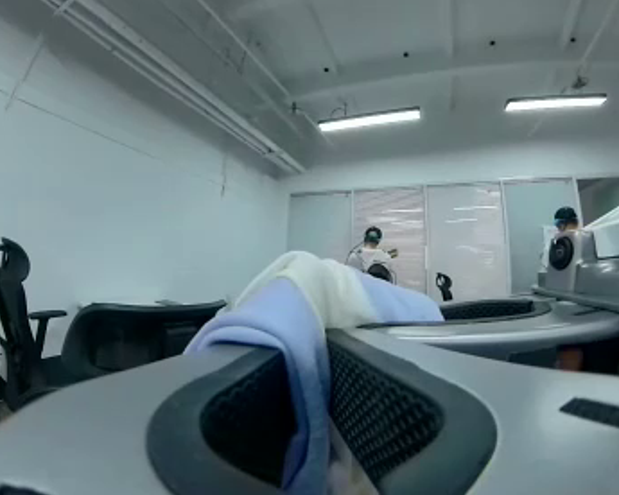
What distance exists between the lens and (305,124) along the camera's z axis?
158.56 inches

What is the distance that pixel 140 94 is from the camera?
6.733 ft

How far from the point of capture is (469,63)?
237.2 centimetres

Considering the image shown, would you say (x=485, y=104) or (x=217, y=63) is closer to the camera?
(x=217, y=63)

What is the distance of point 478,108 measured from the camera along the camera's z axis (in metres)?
3.25

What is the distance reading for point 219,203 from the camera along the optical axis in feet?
10.51

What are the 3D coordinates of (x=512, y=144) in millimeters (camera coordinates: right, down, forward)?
(2850, -1332, 3082)

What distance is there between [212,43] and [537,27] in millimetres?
3490

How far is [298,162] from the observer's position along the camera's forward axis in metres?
3.96

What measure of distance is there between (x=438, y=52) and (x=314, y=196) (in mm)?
2652

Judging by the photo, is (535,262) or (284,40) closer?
(284,40)

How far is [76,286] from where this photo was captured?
173.2 centimetres

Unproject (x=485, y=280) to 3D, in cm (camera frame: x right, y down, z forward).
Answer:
(225.7, 49.3, 320.4)

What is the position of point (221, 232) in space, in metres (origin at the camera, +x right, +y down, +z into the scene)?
(-1.079, -0.171, 3.246)

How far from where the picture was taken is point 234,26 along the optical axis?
2267 millimetres

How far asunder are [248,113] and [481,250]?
3581 millimetres

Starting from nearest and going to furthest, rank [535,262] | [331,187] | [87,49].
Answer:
[87,49] → [535,262] → [331,187]

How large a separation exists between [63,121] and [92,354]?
2155mm

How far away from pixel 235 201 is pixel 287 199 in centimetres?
109.2

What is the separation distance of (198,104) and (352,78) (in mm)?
1905

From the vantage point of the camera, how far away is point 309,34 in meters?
2.45

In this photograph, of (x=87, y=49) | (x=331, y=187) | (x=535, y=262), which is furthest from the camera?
(x=331, y=187)
